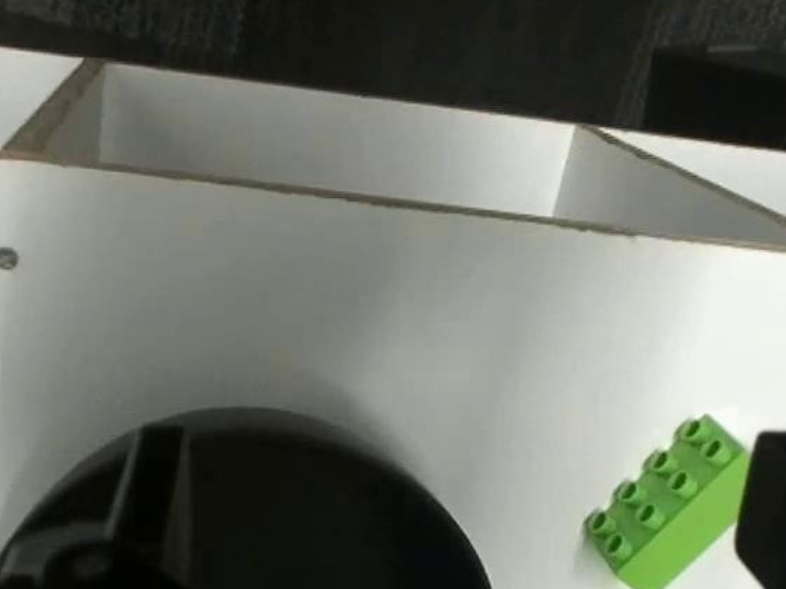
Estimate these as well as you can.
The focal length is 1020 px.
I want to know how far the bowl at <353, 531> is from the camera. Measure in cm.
35.1 centimetres
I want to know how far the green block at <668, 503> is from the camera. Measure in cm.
42.0 centimetres
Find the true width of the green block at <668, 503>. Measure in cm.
4.1 centimetres
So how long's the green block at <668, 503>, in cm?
7.2 centimetres
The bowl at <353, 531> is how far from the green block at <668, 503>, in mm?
151 millimetres
